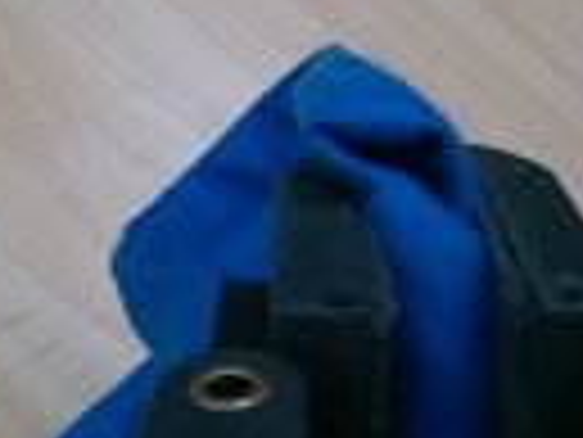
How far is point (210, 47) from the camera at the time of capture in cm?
24.6

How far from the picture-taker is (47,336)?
0.664 feet

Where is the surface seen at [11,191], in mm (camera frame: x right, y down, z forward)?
(-61, -6, 217)

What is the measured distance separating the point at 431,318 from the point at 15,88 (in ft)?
0.562

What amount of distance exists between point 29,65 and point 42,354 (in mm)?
74

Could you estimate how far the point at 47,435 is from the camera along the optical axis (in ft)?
0.632

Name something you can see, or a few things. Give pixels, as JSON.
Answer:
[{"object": "blue cloth", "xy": [422, 228]}]

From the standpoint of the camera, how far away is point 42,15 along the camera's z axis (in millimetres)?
244

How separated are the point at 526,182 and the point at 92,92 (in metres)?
0.159

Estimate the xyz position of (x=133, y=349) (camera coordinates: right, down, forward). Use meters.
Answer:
(-0.032, 0.027, 0.204)

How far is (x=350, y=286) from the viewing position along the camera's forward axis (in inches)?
3.03

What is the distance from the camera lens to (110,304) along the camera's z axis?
20.8 centimetres

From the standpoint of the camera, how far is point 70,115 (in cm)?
23.0

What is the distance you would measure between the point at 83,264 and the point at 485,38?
12.4cm

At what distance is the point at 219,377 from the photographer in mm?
71
